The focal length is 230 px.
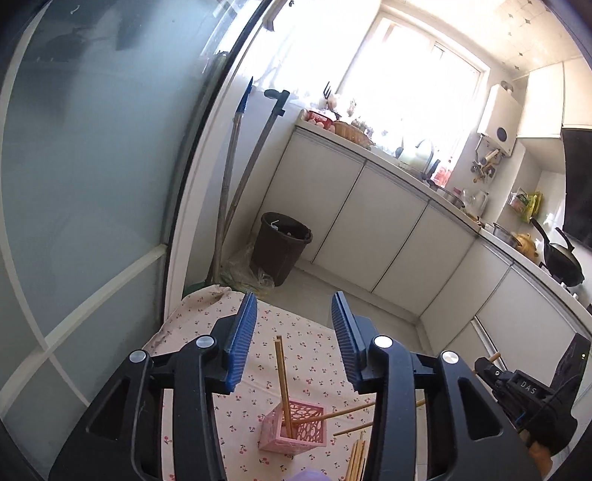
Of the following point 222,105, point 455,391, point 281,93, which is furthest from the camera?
point 281,93

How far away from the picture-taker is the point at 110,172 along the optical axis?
0.17 meters

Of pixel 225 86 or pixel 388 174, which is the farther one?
pixel 388 174

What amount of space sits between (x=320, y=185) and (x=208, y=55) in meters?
0.99

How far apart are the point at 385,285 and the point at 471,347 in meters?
0.64

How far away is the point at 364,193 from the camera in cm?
112.7

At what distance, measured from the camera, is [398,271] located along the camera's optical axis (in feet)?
4.03

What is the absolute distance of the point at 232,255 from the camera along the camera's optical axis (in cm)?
112.5

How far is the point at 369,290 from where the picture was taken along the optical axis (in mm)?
1307

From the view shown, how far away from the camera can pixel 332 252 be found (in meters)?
1.27

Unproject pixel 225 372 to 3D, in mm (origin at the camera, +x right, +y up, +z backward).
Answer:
(-24, -45, -67)

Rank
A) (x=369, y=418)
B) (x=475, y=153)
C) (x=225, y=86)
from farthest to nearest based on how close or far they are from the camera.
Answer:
(x=475, y=153)
(x=369, y=418)
(x=225, y=86)

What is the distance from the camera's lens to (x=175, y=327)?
1.359 feet

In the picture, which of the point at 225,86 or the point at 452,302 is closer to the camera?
the point at 225,86

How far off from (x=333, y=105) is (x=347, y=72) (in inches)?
15.65

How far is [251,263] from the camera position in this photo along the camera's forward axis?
1080 mm

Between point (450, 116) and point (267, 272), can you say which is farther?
point (450, 116)

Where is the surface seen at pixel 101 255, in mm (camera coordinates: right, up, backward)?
(-226, -17, -196)

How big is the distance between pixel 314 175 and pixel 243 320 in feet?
3.69

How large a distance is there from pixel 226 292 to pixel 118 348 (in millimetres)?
347

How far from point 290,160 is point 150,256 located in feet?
3.20

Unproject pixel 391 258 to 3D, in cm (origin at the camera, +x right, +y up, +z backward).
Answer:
(53.6, -9.8, -121.0)

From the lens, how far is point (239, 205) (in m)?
0.94
